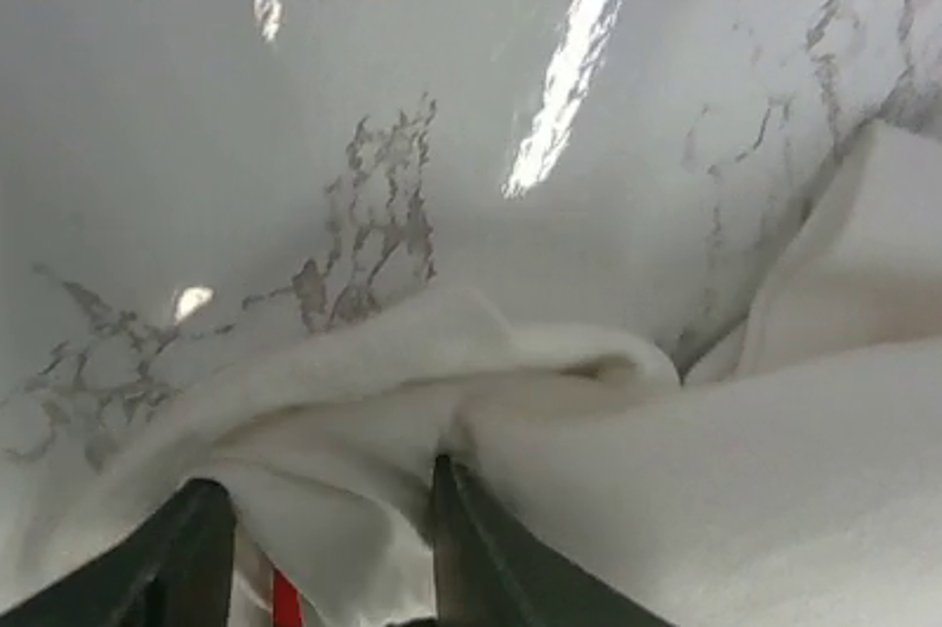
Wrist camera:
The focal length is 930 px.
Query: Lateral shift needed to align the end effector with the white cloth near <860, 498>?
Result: right by 2.9 inches
